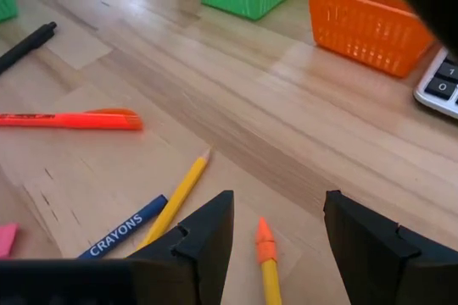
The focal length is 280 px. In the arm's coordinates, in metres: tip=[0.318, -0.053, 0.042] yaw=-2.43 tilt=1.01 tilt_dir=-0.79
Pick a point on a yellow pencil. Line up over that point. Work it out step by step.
Yellow pencil: at (163, 220)
Going straight down, the gripper lands at: (285, 247)
Offset right in the picture ~ -0.072 m
Offset up in the picture ~ 0.015 m
Picture right, in the arm's axes = (cos(yaw), sin(yaw)) = (cos(-2.43), sin(-2.43)) = (-0.757, -0.653)
Picture up, in the arm's axes = (-sin(yaw), cos(yaw)) = (0.653, -0.757)
Move = offset right * picture right + offset up * picture up = -0.072 * (-0.757, -0.653) + 0.015 * (0.653, -0.757) = (0.064, 0.036) m
New position = tip + move = (0.318, -0.053) + (0.064, 0.036) = (0.382, -0.017) m
Distance to move = sqrt(0.064**2 + 0.036**2) = 0.073 m
Lined up before the move (within 0.02 m)? 0.073 >= 0.02, so no
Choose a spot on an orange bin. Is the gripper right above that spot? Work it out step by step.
Orange bin: at (372, 30)
Going straight down, the gripper lands at: (285, 247)
Offset right in the picture ~ 0.075 m
Offset up in the picture ~ 0.149 m
Picture right, in the arm's axes = (cos(yaw), sin(yaw)) = (cos(-2.43), sin(-2.43)) = (-0.757, -0.653)
Picture up, in the arm's axes = (-sin(yaw), cos(yaw)) = (0.653, -0.757)
Move = offset right * picture right + offset up * picture up = 0.075 * (-0.757, -0.653) + 0.149 * (0.653, -0.757) = (0.041, -0.162) m
New position = tip + move = (0.318, -0.053) + (0.041, -0.162) = (0.359, -0.215) m
Distance to move = sqrt(0.041**2 + (-0.162)**2) = 0.167 m
Lined up (within 0.02 m)? 0.167 >= 0.02, so no
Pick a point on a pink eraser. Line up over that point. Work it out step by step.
Pink eraser: at (1, 234)
Going straight down, the gripper lands at: (285, 247)
Offset right in the picture ~ -0.168 m
Offset up in the picture ~ 0.007 m
Picture right, in the arm's axes = (cos(yaw), sin(yaw)) = (cos(-2.43), sin(-2.43)) = (-0.757, -0.653)
Picture up, in the arm's axes = (-sin(yaw), cos(yaw)) = (0.653, -0.757)
Move = offset right * picture right + offset up * picture up = -0.168 * (-0.757, -0.653) + 0.007 * (0.653, -0.757) = (0.132, 0.104) m
New position = tip + move = (0.318, -0.053) + (0.132, 0.104) = (0.450, 0.051) m
Distance to move = sqrt(0.132**2 + 0.104**2) = 0.168 m
Lined up before the move (within 0.02 m)? 0.168 >= 0.02, so no
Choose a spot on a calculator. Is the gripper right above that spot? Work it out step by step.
Calculator: at (449, 90)
Going straight down, the gripper lands at: (285, 247)
Offset right in the picture ~ 0.123 m
Offset up in the picture ~ 0.104 m
Picture right, in the arm's axes = (cos(yaw), sin(yaw)) = (cos(-2.43), sin(-2.43)) = (-0.757, -0.653)
Picture up, in the arm's axes = (-sin(yaw), cos(yaw)) = (0.653, -0.757)
Move = offset right * picture right + offset up * picture up = 0.123 * (-0.757, -0.653) + 0.104 * (0.653, -0.757) = (-0.025, -0.159) m
New position = tip + move = (0.318, -0.053) + (-0.025, -0.159) = (0.293, -0.212) m
Distance to move = sqrt((-0.025)**2 + (-0.159)**2) = 0.161 m
Lined up (within 0.02 m)? 0.161 >= 0.02, so no
